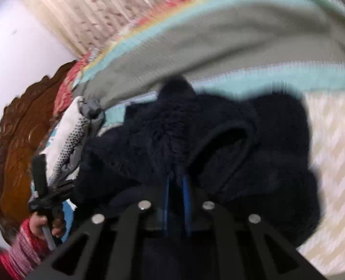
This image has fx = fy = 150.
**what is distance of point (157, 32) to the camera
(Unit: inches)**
Roughly 14.8 in from the viewpoint.

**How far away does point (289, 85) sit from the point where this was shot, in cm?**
It's about 21.5 cm away.

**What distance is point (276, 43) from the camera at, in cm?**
Point (276, 43) sits about 23.1 cm away.

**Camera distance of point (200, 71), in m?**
0.362 m.

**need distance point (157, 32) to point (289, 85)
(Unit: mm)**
Roughly 392 mm in a straight line.

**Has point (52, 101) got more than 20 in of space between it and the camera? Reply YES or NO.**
YES

